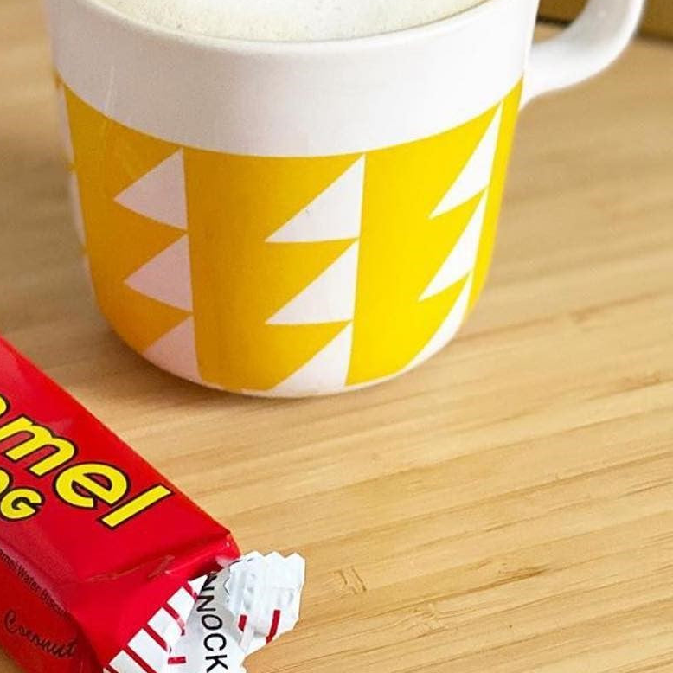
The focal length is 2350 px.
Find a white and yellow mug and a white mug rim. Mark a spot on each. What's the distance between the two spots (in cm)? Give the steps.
White and yellow mug: at (310, 166), depth ≈ 41.9 cm
White mug rim: at (291, 43), depth ≈ 40.3 cm
Difference across the image ≈ 2.2 cm
Depth difference = 41.9 - 40.3 = 1.6 cm
Straight-line distance = √(difference across the image² + depth difference²) = √(2.2² + 1.6²) = 2.7 cm
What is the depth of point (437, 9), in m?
0.409
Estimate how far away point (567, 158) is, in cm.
54.3
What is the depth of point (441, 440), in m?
0.451
